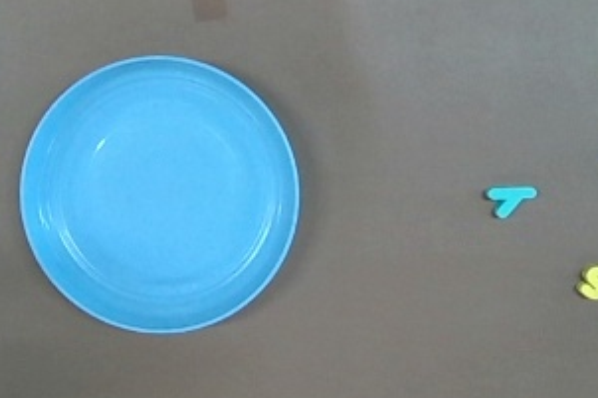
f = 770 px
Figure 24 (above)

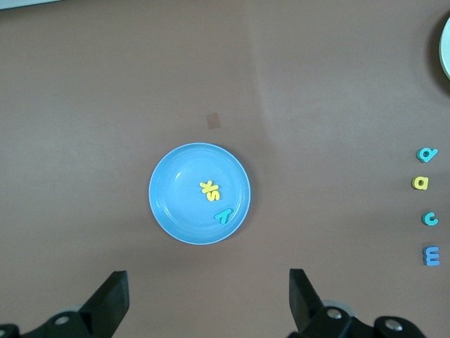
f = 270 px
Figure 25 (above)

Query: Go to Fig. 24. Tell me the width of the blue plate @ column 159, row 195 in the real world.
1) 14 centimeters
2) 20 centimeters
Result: 2) 20 centimeters
